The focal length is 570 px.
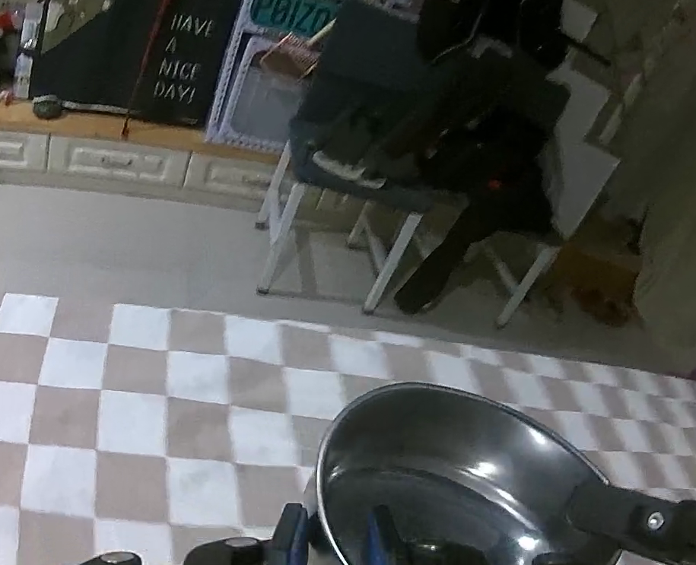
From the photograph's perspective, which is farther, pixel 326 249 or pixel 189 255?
pixel 326 249

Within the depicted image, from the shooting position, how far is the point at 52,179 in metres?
1.712

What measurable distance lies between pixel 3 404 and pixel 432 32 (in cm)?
164.6

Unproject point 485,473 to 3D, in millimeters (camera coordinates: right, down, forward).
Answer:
(53, 72, 204)

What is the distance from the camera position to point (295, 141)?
1584 millimetres

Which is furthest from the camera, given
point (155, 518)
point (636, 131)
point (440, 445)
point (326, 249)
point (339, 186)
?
point (636, 131)

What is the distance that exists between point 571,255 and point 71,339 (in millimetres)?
2453

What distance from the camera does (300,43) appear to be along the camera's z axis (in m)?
1.651

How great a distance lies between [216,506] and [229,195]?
175.5 centimetres

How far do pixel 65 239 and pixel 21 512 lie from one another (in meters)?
1.517

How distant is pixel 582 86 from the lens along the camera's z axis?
1.916 meters

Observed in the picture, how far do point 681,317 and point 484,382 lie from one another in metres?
2.491

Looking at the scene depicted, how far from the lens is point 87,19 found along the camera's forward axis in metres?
1.522

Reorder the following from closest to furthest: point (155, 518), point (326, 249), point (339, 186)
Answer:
point (155, 518) < point (339, 186) < point (326, 249)

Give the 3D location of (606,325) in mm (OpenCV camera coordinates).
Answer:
(1184, 163, 2417)

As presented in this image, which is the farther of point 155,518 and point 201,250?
point 201,250

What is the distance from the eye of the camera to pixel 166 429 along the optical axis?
0.299 m

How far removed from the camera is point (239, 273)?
173.5 centimetres

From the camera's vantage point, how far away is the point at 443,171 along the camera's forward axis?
67.41 inches

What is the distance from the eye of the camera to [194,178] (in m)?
1.869

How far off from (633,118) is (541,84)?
2.031 ft

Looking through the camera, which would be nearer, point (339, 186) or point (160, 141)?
point (339, 186)

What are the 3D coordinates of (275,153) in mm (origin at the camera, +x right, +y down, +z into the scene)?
(-239, -438, 1877)
